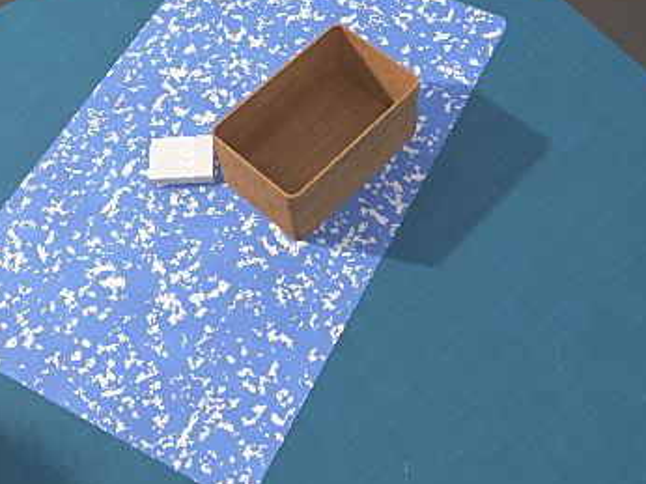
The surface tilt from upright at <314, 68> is 0 deg.
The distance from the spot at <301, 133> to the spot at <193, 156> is 103 millimeters.
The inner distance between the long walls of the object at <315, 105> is 97 millimeters.
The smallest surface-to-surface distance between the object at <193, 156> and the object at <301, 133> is 10 millimeters.
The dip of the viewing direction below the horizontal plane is 63 deg.
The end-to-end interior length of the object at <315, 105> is 156 millimeters.
